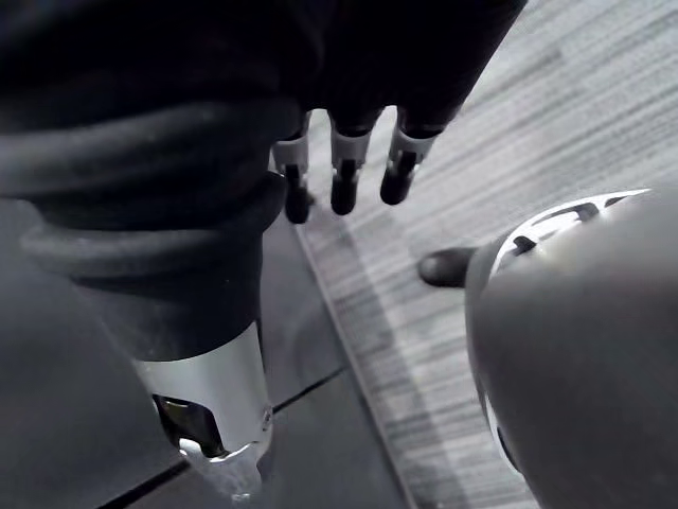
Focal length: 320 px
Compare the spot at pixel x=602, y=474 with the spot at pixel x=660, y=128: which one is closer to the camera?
The spot at pixel x=602, y=474.
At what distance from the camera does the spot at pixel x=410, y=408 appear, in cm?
That's 61.1 centimetres.
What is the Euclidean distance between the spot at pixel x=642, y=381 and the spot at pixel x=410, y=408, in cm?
My estimate is 57.1 centimetres.
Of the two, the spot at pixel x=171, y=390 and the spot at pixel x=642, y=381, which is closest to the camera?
That would be the spot at pixel x=171, y=390.
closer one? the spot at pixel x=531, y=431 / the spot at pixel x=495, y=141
The nearer one is the spot at pixel x=531, y=431.
